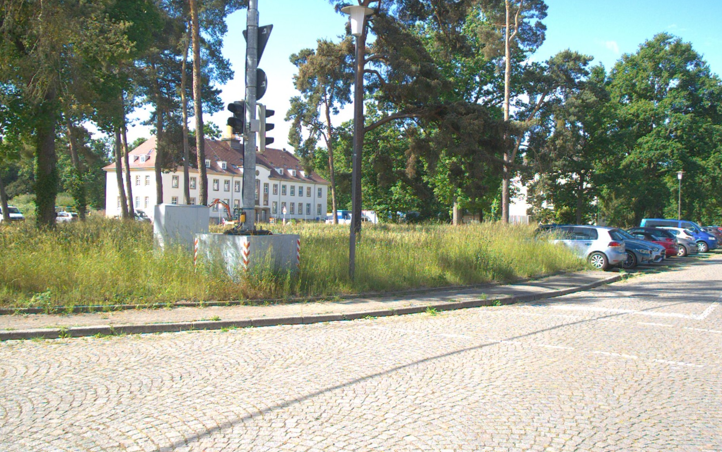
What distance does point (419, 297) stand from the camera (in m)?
12.6

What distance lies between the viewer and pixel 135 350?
7.54m

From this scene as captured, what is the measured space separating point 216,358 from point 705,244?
41347 mm

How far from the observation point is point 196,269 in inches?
456

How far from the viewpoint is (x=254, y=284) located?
11.6m

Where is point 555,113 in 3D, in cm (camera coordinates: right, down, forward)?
(2070, -1142, 6941)

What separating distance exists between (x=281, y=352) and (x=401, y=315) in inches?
150

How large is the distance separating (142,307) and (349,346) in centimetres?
422

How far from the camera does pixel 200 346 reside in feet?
26.0

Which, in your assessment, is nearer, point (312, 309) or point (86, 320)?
point (86, 320)

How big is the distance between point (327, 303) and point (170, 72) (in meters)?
50.6

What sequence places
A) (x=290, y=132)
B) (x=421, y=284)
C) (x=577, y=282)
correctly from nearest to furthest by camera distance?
(x=421, y=284)
(x=577, y=282)
(x=290, y=132)

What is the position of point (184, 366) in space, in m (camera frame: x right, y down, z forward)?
(-1.79, 1.35, 6.71)

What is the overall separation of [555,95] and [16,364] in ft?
227

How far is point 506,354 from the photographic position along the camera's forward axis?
7567mm

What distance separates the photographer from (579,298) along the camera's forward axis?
13.5m

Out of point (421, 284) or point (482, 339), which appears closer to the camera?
point (482, 339)

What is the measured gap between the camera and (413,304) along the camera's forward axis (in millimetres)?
11739

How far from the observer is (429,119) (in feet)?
87.3

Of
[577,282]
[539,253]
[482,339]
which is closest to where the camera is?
[482,339]

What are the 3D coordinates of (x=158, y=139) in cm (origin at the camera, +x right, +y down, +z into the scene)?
(-1830, -746, 5998)

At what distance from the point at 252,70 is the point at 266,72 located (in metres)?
0.27

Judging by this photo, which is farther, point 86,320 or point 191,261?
point 191,261
